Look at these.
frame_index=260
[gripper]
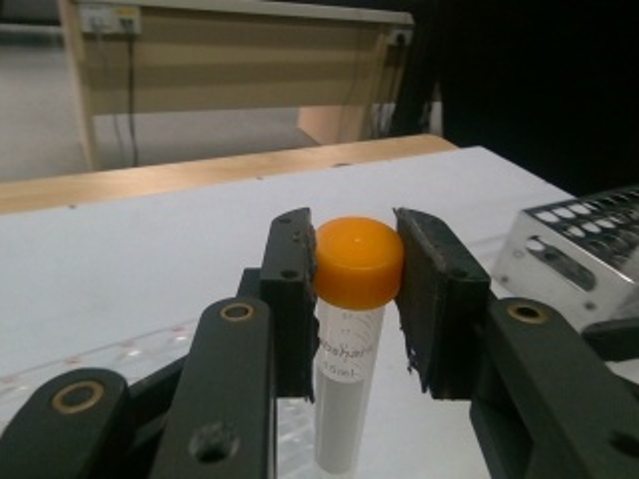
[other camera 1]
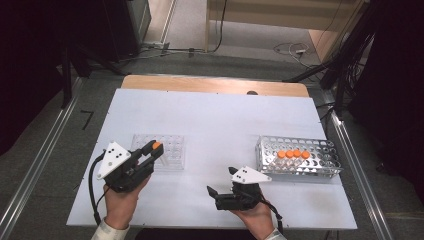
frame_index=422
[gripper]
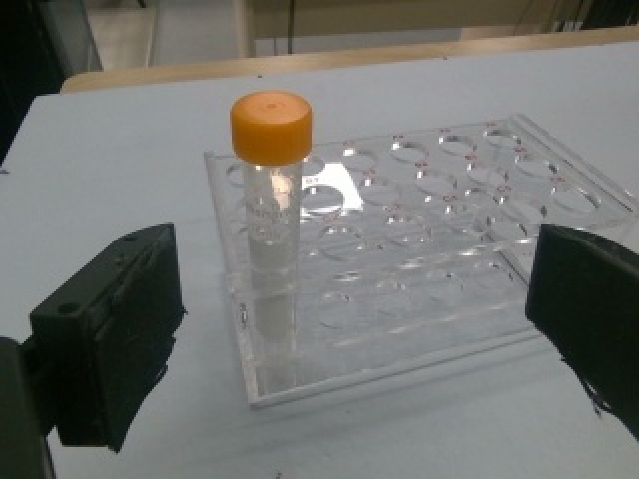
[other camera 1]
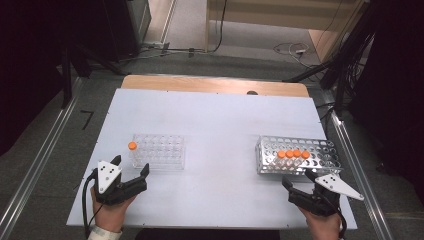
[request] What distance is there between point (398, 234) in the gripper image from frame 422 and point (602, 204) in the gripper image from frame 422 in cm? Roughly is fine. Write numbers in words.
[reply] Eight centimetres.
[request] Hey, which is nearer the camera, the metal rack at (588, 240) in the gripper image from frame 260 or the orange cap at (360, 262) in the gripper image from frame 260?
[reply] The orange cap.
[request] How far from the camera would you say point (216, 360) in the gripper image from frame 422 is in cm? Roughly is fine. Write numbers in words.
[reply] Nineteen centimetres.
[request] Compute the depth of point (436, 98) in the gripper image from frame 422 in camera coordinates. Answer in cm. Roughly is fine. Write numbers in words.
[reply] Thirty-nine centimetres.
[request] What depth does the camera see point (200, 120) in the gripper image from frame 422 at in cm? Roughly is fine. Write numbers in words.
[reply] Thirty-five centimetres.
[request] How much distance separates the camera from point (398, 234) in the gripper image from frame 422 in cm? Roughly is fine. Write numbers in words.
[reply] Fifteen centimetres.
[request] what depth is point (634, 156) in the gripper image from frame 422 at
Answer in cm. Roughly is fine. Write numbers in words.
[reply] Thirty-three centimetres.
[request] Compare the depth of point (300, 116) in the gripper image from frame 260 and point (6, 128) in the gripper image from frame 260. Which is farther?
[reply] Point (300, 116) in the gripper image from frame 260.
